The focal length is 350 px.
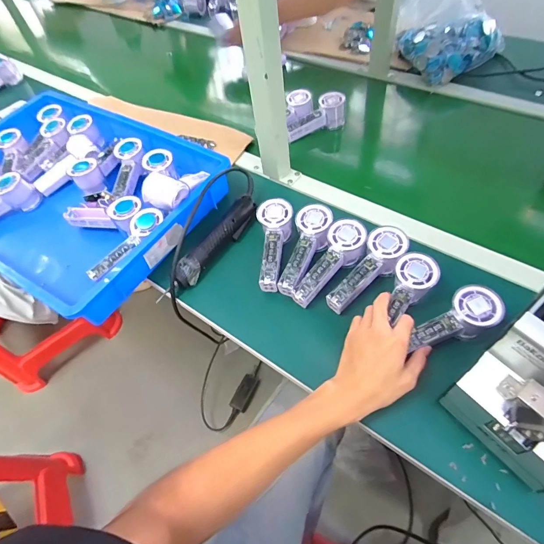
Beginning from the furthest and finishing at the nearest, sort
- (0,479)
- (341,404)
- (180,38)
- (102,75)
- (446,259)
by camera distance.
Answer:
1. (102,75)
2. (180,38)
3. (0,479)
4. (446,259)
5. (341,404)

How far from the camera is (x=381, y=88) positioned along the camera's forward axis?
3.041 ft

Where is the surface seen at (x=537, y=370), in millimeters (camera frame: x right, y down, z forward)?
(258, 95, 334)

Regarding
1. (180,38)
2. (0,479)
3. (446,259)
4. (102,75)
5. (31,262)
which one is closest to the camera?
(446,259)

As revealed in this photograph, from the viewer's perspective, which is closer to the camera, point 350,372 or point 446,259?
point 350,372

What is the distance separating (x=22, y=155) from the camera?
0.774 meters

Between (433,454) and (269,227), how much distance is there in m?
0.376

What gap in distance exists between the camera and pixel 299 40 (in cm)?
110.6

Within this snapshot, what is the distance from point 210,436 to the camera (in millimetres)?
1155

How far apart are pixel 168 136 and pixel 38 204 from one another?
30.6 cm

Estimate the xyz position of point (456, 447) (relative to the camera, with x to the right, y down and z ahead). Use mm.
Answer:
(215, 205, 405)

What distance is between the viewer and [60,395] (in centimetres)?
134.7

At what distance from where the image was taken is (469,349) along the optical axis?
47.9 cm

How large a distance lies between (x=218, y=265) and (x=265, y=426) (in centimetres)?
28.7

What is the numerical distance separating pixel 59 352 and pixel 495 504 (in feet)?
4.717

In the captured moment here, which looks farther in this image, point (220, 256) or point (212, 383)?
point (212, 383)

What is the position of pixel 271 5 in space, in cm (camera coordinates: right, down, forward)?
(-0.1, -36.1, 46.9)

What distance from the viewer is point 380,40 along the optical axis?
0.834 meters

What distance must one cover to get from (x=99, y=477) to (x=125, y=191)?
977mm

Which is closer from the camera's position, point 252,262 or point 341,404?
point 341,404

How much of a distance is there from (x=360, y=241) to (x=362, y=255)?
0.109 feet

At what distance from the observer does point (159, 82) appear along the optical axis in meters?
1.964

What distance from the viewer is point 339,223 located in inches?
21.12
